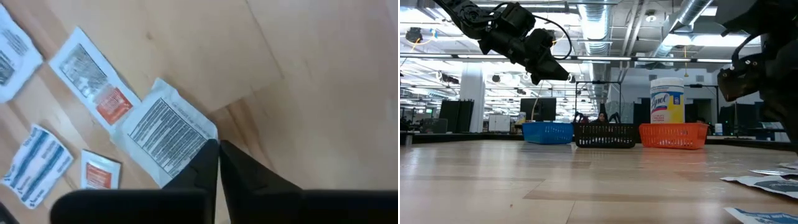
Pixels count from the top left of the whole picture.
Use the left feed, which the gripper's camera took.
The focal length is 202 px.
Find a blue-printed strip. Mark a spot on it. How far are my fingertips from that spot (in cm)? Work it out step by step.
Where the fingertips would meet: pixel (218, 147), depth: about 10.9 cm
Blue-printed strip: pixel (34, 162), depth: about 15.9 cm
Ahead = object depth - fingertip depth = 15.9 - 10.9 = 5.0 cm
Right of the fingertips: about -14.2 cm
Down from the fingertips: about 2.1 cm
Straight-line distance = sqrt(ahead^2 + right^2 + down^2) = sqrt(5.0^2 + (-14.2)^2 + 2.1^2) = 15.2 cm
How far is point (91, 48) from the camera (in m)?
0.112
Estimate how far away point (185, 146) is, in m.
0.116
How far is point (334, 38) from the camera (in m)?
0.081
